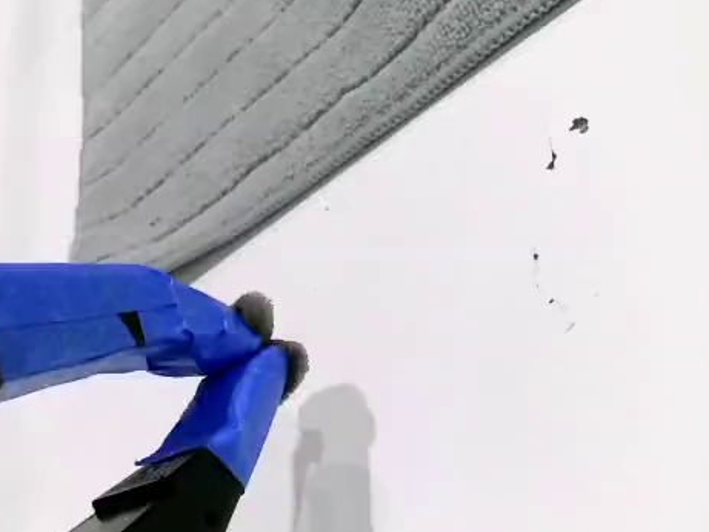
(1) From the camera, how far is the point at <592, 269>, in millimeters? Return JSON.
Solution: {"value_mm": 131}
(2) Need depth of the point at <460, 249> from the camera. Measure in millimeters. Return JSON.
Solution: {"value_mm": 152}
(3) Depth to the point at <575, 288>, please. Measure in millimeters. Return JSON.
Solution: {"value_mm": 133}
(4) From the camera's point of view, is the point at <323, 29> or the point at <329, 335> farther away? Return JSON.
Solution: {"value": "point at <323, 29>"}
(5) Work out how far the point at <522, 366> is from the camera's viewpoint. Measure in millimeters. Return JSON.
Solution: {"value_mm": 135}
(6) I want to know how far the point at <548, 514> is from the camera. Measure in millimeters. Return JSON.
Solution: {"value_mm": 123}
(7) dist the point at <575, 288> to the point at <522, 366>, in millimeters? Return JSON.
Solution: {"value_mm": 18}
